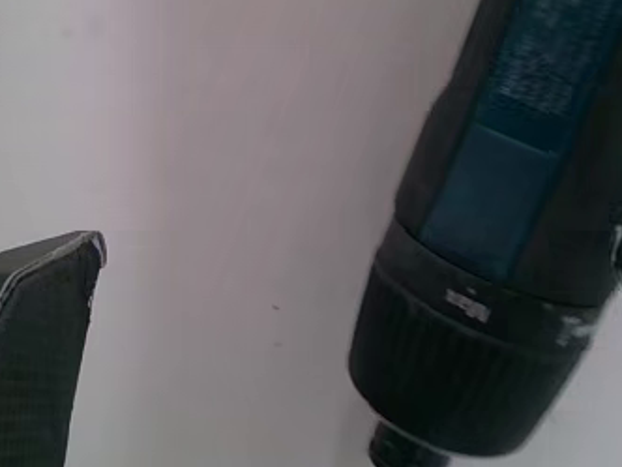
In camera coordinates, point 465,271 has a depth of 4 in.
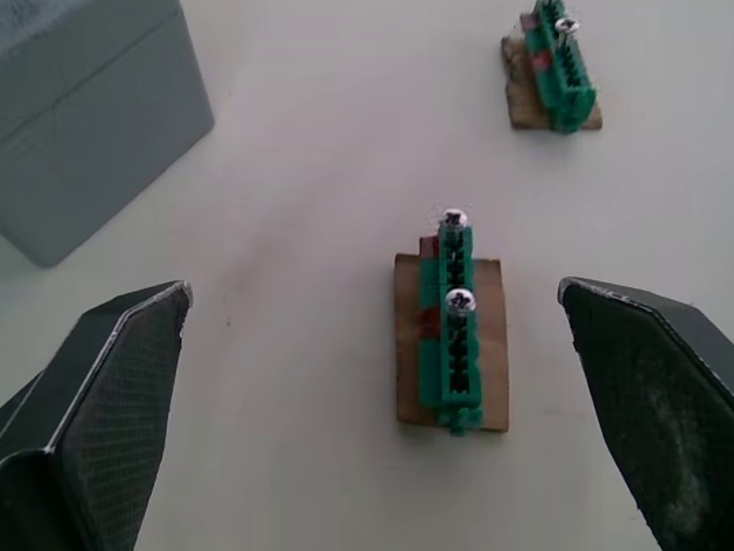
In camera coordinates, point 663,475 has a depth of 3 in.
